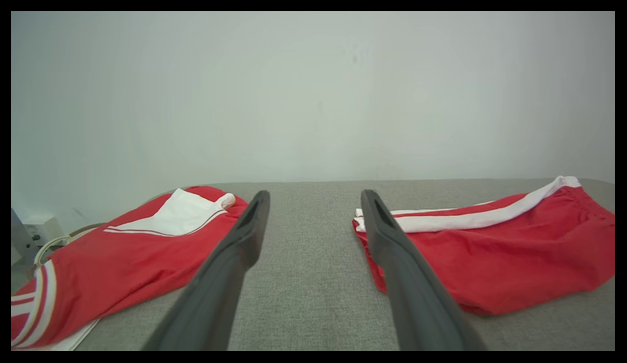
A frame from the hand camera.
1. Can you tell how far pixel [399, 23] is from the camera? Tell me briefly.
Depth: 48.2 centimetres.
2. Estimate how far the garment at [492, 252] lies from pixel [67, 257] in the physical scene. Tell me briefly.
Best guess: 43.0 centimetres.
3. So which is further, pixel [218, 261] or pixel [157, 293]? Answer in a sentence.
Pixel [157, 293] is deeper.
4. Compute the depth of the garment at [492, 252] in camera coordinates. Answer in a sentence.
It's roughly 22.9 centimetres from the lens.
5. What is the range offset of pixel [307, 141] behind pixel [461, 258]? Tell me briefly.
About 35.0 centimetres.
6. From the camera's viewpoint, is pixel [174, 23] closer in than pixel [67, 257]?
no
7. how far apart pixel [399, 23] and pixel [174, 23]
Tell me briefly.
Just about 48.9 centimetres.
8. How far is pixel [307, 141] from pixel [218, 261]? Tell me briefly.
roughly 53.2 centimetres
